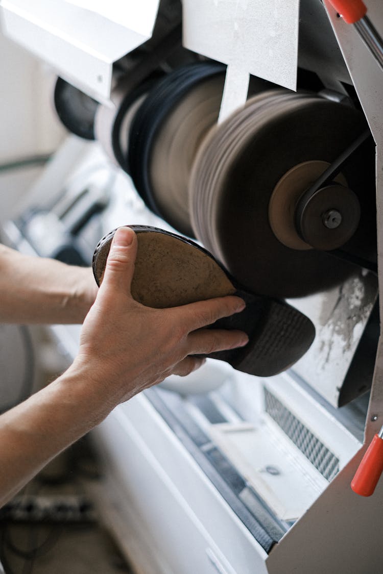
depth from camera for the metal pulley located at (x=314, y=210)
37.4 inches.
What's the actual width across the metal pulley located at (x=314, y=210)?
4.1 inches.
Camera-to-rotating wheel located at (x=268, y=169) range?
38.2 inches.
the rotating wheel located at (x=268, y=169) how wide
9.3 inches.
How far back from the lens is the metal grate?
46.4 inches.
